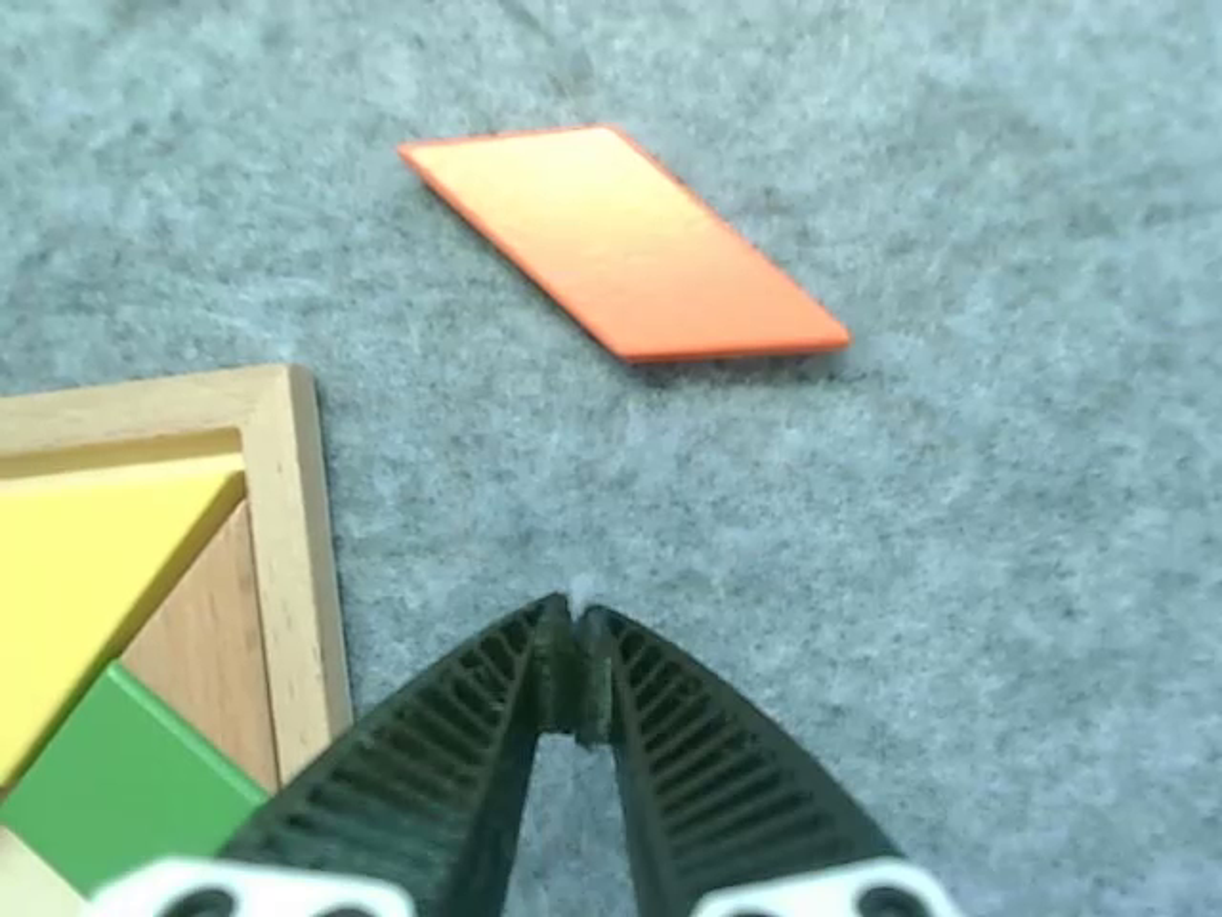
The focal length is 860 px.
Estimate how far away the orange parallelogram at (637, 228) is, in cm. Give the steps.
Actual span ≈ 2.6 cm
Edges: (566, 311), (679, 181)
Span in pixels = √((679 - 566)² + (311 - 181)²) = 172 px
Depth = focal length × actual span / span in pixels = 860 × 2.6 / 172 = 13.0 cm
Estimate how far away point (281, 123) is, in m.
0.146
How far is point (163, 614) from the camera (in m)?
0.141
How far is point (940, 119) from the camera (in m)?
0.134
